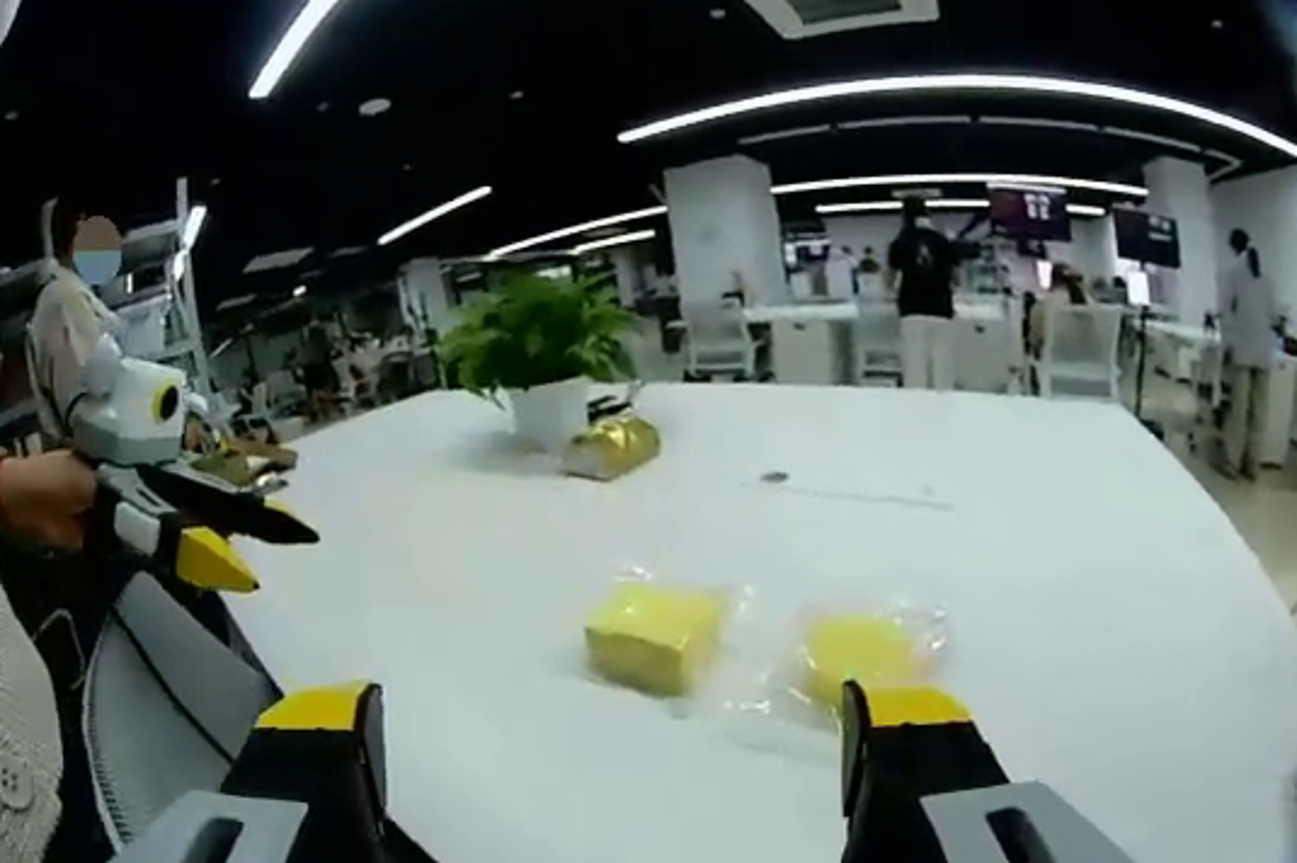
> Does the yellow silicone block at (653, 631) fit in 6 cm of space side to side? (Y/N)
N
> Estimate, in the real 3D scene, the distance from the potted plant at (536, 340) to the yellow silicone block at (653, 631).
roughly 57.5 cm
